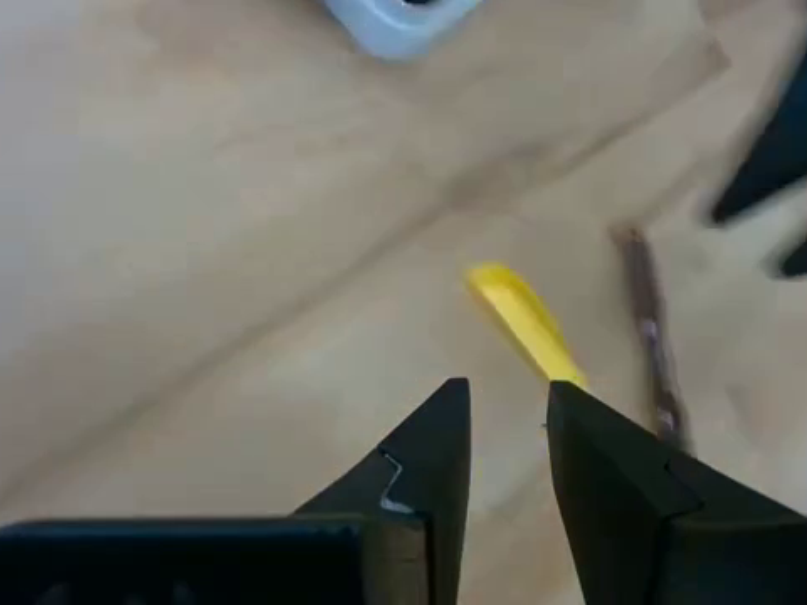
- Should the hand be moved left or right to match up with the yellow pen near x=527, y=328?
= right
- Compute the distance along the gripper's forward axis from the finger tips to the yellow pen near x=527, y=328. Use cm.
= 10.9
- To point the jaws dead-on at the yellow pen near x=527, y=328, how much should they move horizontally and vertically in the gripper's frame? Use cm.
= 1.7 right, 2.8 down
